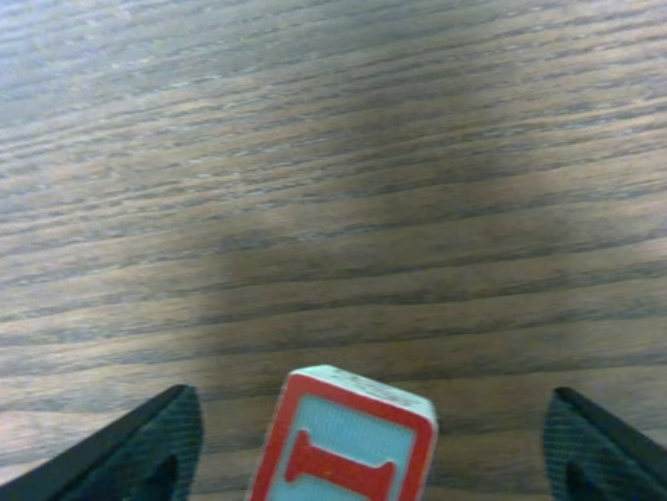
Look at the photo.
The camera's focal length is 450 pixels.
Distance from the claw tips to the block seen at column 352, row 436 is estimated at 0.012 m.
